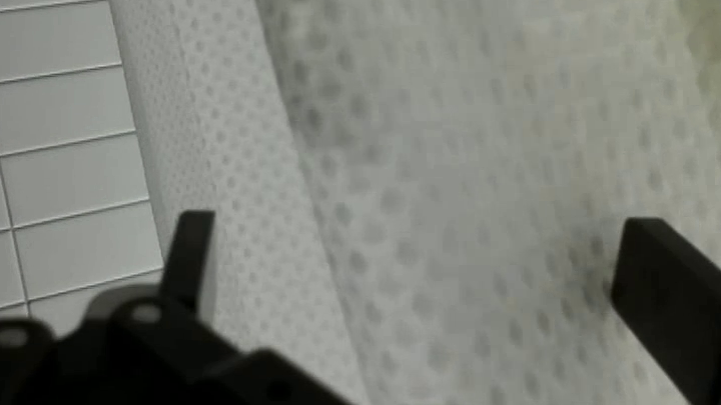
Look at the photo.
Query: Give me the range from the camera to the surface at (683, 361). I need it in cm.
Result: I'd estimate 14.4 cm.
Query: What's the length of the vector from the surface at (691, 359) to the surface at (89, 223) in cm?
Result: Around 67.4 cm, point to point.
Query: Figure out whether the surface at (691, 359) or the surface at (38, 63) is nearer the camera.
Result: The surface at (691, 359) is closer.
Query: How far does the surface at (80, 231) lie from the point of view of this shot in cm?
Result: I'd estimate 72.3 cm.
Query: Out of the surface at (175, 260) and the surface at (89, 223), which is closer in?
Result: It looks like the surface at (175, 260) is nearer.
